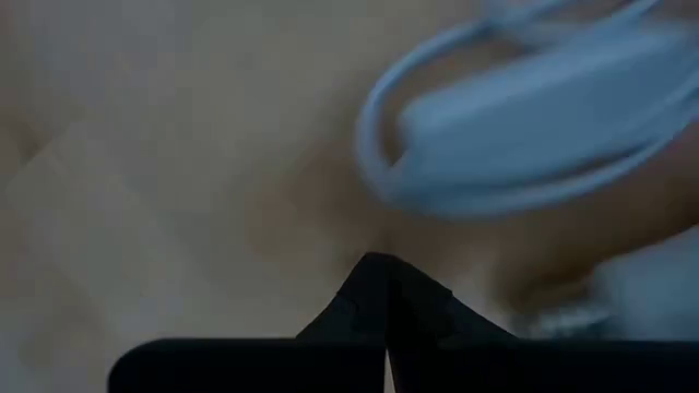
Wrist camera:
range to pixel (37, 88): 9 cm
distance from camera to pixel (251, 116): 9 cm
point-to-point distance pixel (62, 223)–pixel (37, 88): 4 cm
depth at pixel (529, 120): 9 cm
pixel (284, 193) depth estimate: 9 cm
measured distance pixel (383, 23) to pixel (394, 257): 6 cm
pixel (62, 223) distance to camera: 10 cm
